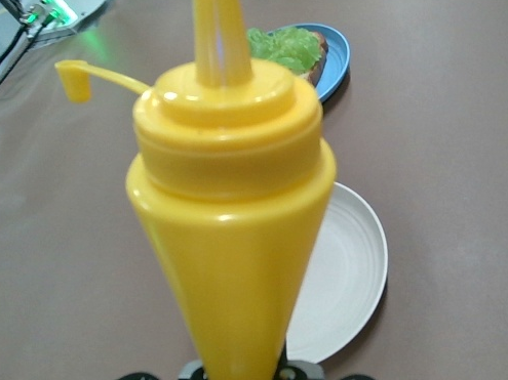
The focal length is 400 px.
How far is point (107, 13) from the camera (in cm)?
93.5
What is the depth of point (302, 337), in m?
0.342
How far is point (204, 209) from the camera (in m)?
0.079
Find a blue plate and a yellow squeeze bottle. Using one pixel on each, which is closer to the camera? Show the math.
Blue plate: at (338, 60), depth ≈ 54.3 cm
Yellow squeeze bottle: at (230, 178), depth ≈ 7.7 cm
Comparison: 7.7 < 54.3
Closer: yellow squeeze bottle
